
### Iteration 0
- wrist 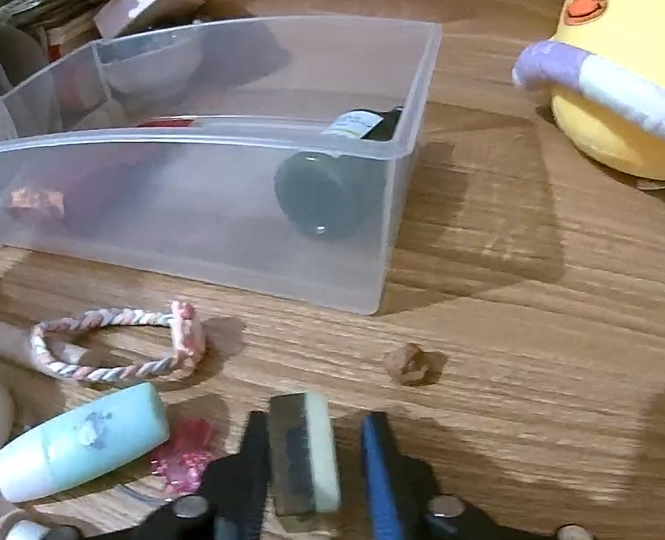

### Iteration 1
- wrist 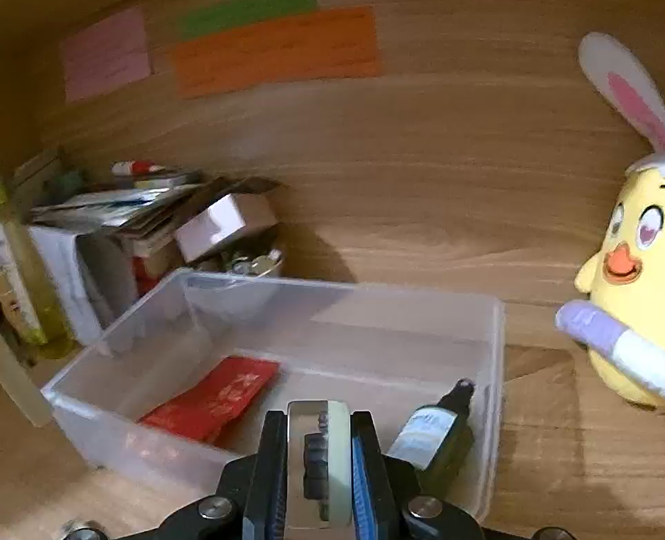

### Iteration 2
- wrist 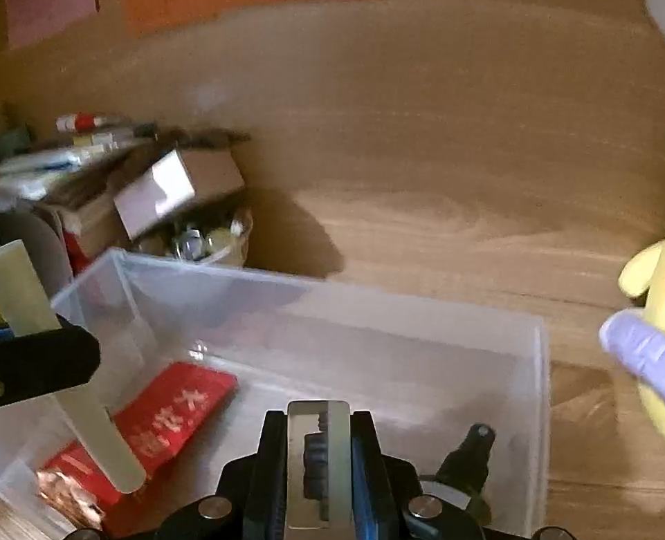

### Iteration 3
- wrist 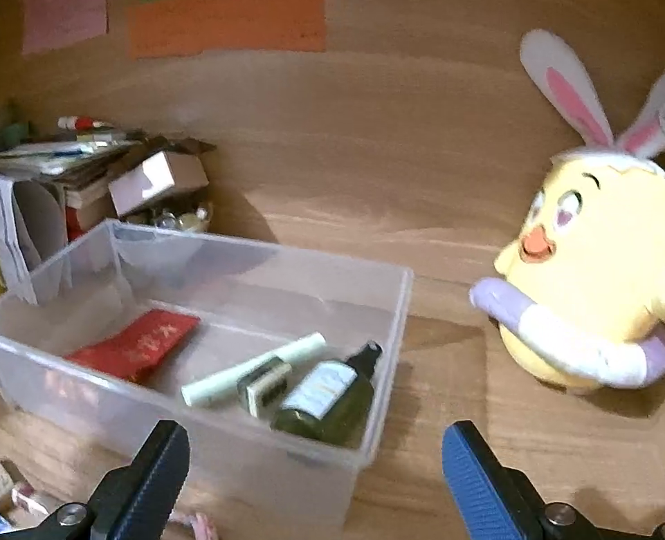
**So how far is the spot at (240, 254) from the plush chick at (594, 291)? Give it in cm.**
25

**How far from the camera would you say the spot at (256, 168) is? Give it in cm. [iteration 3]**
41

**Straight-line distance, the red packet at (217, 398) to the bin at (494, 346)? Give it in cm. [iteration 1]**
20

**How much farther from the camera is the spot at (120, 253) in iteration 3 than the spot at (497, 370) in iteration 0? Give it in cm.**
20

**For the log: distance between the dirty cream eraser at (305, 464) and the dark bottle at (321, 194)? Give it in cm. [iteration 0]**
7

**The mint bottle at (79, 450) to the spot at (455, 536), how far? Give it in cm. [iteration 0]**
11

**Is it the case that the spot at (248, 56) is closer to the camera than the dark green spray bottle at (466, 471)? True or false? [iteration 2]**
false

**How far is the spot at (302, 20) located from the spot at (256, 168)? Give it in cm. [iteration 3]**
15

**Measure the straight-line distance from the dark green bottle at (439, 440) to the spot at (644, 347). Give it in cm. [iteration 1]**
13

